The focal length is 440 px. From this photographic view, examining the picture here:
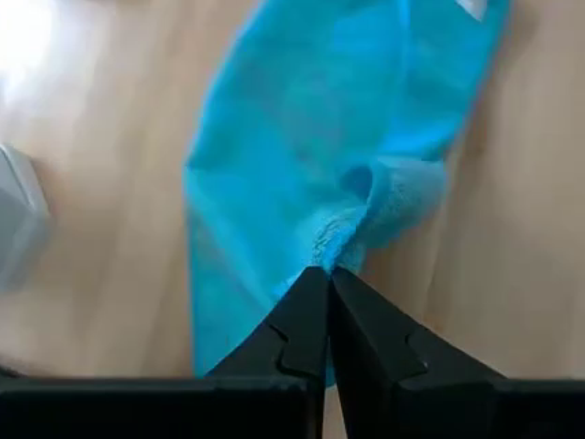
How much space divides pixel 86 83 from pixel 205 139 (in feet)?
0.44

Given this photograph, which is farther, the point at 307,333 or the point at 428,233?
the point at 428,233

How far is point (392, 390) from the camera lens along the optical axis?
0.197 ft

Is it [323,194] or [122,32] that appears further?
[122,32]

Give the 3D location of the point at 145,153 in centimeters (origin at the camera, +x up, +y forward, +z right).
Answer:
(5.4, 35.9, -12.0)

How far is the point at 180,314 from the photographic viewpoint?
13.11 inches

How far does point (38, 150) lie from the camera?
0.38m

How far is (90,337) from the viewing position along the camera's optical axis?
0.34 m

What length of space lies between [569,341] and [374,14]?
25.8cm

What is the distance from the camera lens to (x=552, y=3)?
30.6 cm

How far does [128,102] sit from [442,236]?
10.71 inches

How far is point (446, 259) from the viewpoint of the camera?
29.9 cm

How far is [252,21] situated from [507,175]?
0.708 ft

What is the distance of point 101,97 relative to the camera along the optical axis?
14.76 inches

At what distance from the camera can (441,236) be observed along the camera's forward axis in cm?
30.2

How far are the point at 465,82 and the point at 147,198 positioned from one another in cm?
25.3

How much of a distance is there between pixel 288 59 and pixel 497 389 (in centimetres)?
32.2

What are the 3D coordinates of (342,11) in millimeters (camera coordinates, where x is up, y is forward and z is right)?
(154, 323, 37)

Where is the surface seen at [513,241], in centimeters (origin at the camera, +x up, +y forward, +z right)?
(-1.5, 29.2, 14.7)

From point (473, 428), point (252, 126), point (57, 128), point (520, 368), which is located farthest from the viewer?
point (57, 128)

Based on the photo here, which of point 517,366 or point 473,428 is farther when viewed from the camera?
point 517,366

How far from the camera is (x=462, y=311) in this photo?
292 mm

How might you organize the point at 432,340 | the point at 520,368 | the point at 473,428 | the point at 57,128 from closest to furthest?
1. the point at 473,428
2. the point at 432,340
3. the point at 520,368
4. the point at 57,128
